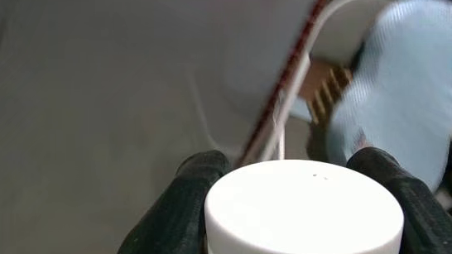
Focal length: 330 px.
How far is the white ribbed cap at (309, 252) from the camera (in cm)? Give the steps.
Actual size ≈ 3.4 cm
Endpoints: (208, 252), (398, 252)
Size in pixels = 398 − 208 = 190 px
Distance from the camera = focal length × actual size ÷ size in pixels = 330 × 3.4 ÷ 190 = 5.9 cm
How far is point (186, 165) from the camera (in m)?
0.088
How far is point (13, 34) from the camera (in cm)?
24.0
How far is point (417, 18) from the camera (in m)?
0.657
